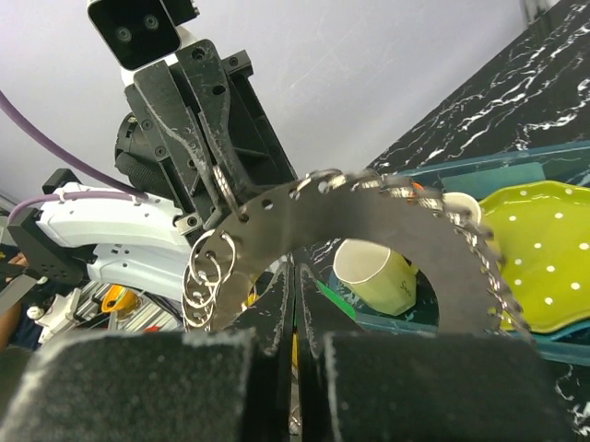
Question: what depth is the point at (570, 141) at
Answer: 50.2 centimeters

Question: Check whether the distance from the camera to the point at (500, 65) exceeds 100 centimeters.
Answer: No

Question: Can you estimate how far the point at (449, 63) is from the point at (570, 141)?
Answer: 35.4 centimeters

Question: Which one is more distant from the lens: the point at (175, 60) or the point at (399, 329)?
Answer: The point at (399, 329)

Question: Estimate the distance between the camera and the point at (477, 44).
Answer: 76.3 centimeters

